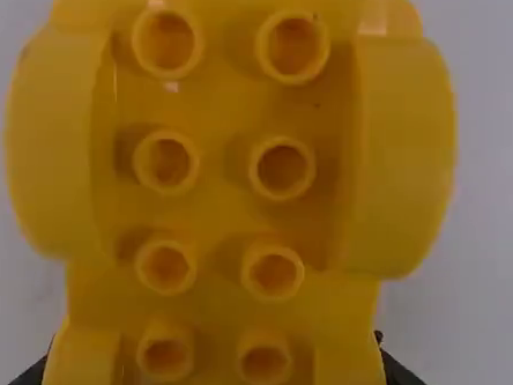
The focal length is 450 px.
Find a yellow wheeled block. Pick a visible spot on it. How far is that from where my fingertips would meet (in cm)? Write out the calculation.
Where the fingertips would meet: pixel (213, 371), depth ~ 9.5 cm
Yellow wheeled block: pixel (230, 134), depth ~ 6.6 cm
Forward = object depth - fingertip depth = 6.6 - 9.5 = -2.9 cm
Right of the fingertips ~ 0.2 cm
Down from the fingertips ~ -4.5 cm
Distance = sqrt(forward**2 + right**2 + down**2) = sqrt((-2.9)**2 + 0.2**2 + (-4.5)**2) = 5.4 cm
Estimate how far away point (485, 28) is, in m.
0.09
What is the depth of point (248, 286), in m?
0.07
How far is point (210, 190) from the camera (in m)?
0.07
